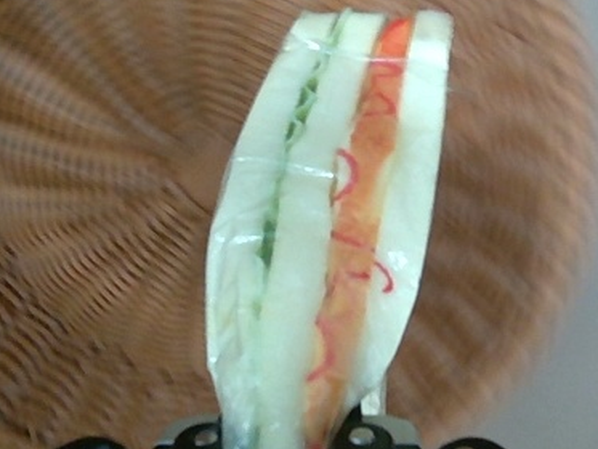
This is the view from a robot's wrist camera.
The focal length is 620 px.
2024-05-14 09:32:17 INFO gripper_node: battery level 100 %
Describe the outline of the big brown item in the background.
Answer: Rounded, with a curved edge
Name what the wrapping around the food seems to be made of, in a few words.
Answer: Clear plastic film
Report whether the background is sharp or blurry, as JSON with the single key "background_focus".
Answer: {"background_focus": "blurry"}
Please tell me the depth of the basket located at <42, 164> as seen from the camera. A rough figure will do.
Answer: 28 cm
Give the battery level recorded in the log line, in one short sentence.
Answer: The battery level is 100 %.
